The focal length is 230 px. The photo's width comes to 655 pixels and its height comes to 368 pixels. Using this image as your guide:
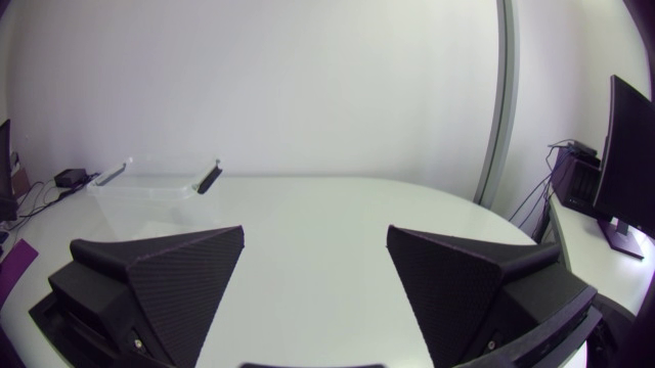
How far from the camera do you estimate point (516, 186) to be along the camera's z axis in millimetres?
862

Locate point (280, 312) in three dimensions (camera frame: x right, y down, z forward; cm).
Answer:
(-5.8, 21.8, 31.2)

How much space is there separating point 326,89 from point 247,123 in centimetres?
27.7

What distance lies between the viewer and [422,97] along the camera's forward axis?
70.6 cm

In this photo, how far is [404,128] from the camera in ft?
2.452

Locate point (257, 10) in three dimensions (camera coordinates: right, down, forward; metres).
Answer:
(-0.188, -0.500, 0.576)

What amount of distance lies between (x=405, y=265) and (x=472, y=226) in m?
0.570

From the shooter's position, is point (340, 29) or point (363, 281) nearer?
point (363, 281)

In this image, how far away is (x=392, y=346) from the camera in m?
0.250

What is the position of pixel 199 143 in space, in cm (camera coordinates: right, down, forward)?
(-41.9, -10.1, 73.9)

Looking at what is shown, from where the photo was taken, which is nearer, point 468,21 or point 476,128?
point 468,21

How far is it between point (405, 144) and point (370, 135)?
134mm

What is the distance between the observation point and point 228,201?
0.624 m

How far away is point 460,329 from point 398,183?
0.739m

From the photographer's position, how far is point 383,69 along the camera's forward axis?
668 millimetres

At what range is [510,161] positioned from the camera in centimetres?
80.7

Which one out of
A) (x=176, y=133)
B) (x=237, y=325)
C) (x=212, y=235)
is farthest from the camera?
(x=176, y=133)

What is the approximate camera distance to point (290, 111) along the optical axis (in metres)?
0.715

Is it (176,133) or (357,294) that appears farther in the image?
(176,133)

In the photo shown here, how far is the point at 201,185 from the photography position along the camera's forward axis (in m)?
0.347

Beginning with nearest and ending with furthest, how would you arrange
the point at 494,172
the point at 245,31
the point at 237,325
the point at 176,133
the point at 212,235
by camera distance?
the point at 212,235 < the point at 237,325 < the point at 494,172 < the point at 245,31 < the point at 176,133

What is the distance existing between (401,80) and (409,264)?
73.0cm

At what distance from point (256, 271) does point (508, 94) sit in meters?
0.760
